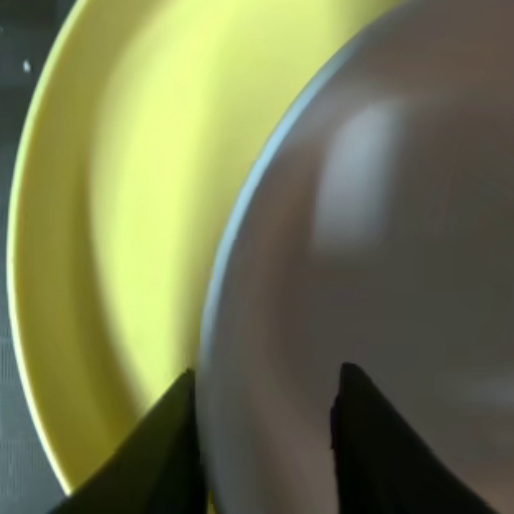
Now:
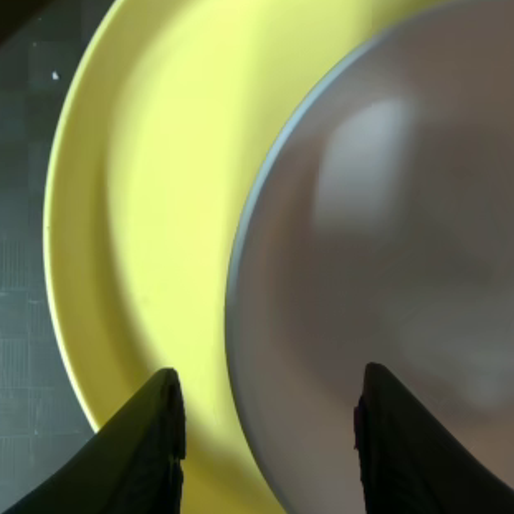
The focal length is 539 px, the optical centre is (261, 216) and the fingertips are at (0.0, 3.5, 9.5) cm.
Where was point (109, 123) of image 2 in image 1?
[90, 129]
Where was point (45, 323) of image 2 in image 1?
[14, 366]
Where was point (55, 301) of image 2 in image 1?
[21, 343]
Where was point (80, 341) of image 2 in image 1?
[54, 392]
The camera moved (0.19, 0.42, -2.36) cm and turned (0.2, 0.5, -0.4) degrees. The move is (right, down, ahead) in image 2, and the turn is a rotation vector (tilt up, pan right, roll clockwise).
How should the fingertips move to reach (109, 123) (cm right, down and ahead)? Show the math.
Match in image 1: (90, 129)
Lens distortion: small
Corrected for the turn = (90, 129) rotated by (-0.2, -0.5, 0.4) degrees = (86, 129)
Parallax in x = 86 - 109 = -23 px
Pixels from centre = 86 - 261 = -175 px
Depth = (focal length · move right - pixels from centre · move ahead) / parallax = (539 · 0.19 - (-175) · (-2.36)) / (-23) = (102.41 - 413) / (-23) = -310.59 / (-23) = 13.5 cm
Right of the camera = (x - centre x) · depth / focal length = (109 - 261) · 13.5 / 539 = -3.8 cm
Down from the camera = (y - centre y) · depth / focal length = (123 - 216) · 13.5 / 539 = -2.3 cm
From the fingertips = (right, down, depth) - fingertips = (-3.8, -2.3, 13.5) - (0.0, 3.5, 9.5) = (-3.8, -5.8, 4.0) cm
Between the fingers? no
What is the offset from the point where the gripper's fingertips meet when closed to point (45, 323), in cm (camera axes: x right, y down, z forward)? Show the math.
Match in image 1: (14, 366)
Lens distortion: small
Corrected for the turn = (14, 366) rotated by (-0.2, -0.5, 0.4) degrees = (7, 367)
Parallax in y = 367 - 323 = 44 px
Pixels from centre = 367 - 216 = 151 px
Depth = (focal length · move down - pixels from centre · move ahead) / parallax = (539 · 0.42 - 151 · (-2.36)) / 44 = (226.38 - (-356.36)) / 44 = 582.74 / 44 = 13.2 cm
Right of the camera = (x - centre x) · depth / focal length = (45 - 261) · 13.2 / 539 = -5.3 cm
Down from the camera = (y - centre y) · depth / focal length = (323 - 216) · 13.2 / 539 = 2.6 cm
From the fingertips = (right, down, depth) - fingertips = (-5.3, 2.6, 13.2) - (0.0, 3.5, 9.5) = (-5.3, -0.9, 3.7) cm
Between the fingers? no
